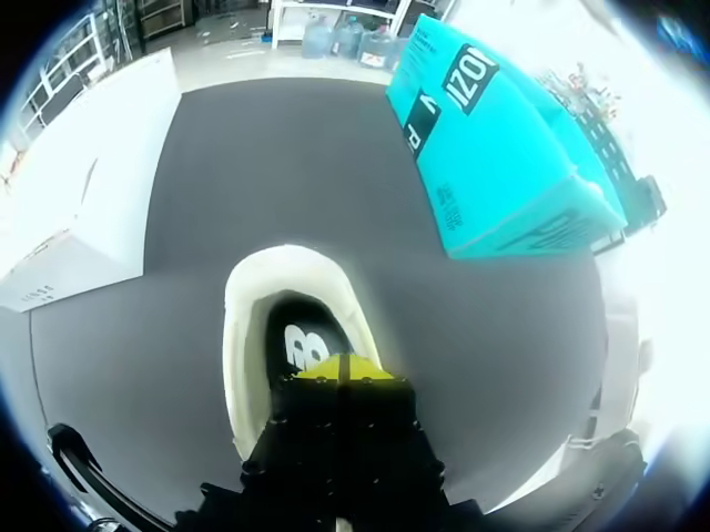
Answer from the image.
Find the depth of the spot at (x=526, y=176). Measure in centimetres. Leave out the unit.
11.5
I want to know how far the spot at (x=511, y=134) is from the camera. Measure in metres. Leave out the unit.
0.115
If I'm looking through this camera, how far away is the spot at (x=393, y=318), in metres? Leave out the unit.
0.197
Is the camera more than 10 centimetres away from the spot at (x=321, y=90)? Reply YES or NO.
YES
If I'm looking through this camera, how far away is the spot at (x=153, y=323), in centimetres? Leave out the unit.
14.9
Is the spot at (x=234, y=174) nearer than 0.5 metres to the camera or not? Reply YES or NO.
YES
